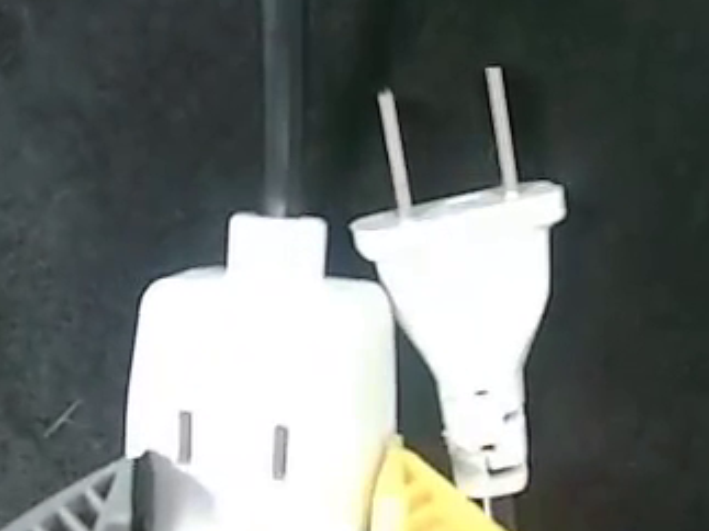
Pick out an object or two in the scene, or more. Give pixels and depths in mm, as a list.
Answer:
- loose two-prong plug [466, 273]: 124 mm
- white outlet socket [253, 360]: 112 mm

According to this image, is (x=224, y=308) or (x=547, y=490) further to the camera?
(x=547, y=490)

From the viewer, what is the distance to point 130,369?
5.13 inches

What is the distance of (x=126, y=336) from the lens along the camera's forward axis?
0.130 metres

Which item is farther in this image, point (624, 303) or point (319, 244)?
point (624, 303)

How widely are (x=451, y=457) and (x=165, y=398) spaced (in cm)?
4.1

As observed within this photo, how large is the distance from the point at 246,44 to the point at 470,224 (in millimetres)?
35

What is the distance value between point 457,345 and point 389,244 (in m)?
0.016

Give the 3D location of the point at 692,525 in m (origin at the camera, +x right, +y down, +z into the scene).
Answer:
(0.045, 0.035, 0.141)

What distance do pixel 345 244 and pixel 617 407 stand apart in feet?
0.136

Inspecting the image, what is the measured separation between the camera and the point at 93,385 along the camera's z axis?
0.130 meters

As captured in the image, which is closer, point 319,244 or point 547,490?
point 319,244

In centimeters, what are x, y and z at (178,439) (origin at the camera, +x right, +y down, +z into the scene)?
(-2.0, 2.0, 11.4)

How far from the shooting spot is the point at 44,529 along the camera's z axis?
104mm

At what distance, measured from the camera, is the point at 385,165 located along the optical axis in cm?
12.9

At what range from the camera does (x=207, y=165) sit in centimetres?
12.7

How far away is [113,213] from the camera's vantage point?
0.127 metres

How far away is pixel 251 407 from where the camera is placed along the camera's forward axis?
0.112 metres
